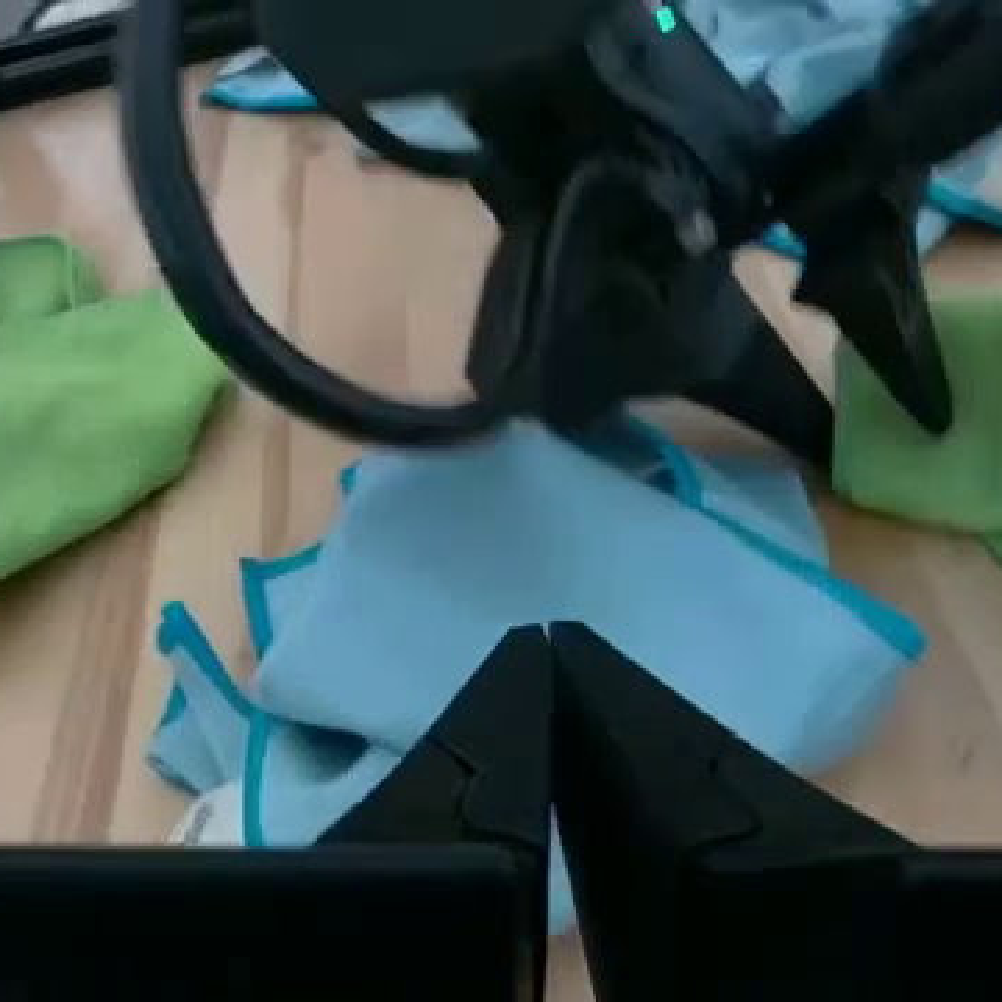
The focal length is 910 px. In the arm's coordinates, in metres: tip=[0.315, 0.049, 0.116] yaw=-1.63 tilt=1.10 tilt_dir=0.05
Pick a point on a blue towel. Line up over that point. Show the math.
Blue towel: pixel (563, 597)
Going straight down, the gripper lands at: (617, 956)
Offset right in the picture ≈ -0.001 m
Offset up in the picture ≈ 0.071 m
Picture right, in the arm's axes = (cos(yaw), sin(yaw)) = (cos(-1.63), sin(-1.63)) = (-0.059, -0.998)
Picture up, in the arm's axes = (-sin(yaw), cos(yaw)) = (0.998, -0.059)
Move = offset right × picture right + offset up × picture up = -0.001 × (-0.059, -0.998) + 0.071 × (0.998, -0.059) = (0.071, -0.003) m
New position = tip + move = (0.315, 0.049) + (0.071, -0.003) = (0.386, 0.046) m
Length of the move = √(0.071² + (-0.003)²) = 0.071 m
Lined up already (within 0.02 m)? 0.071 ≥ 0.02, so no
